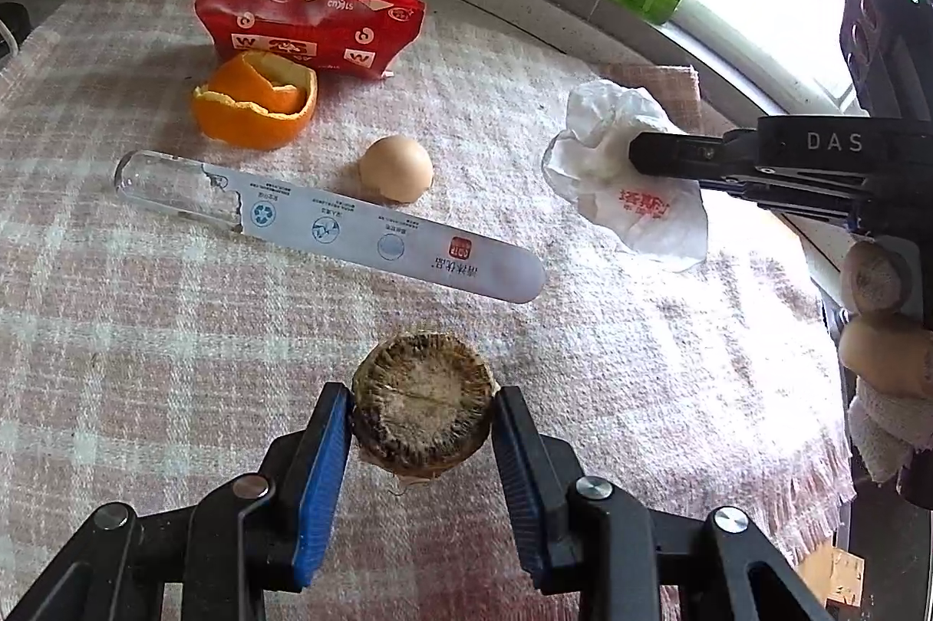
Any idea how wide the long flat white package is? 30 millimetres
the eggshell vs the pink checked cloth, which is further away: the eggshell
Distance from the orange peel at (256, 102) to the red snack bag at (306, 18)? 58 millimetres
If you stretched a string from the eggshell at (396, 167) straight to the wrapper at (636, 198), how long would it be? 122 millimetres
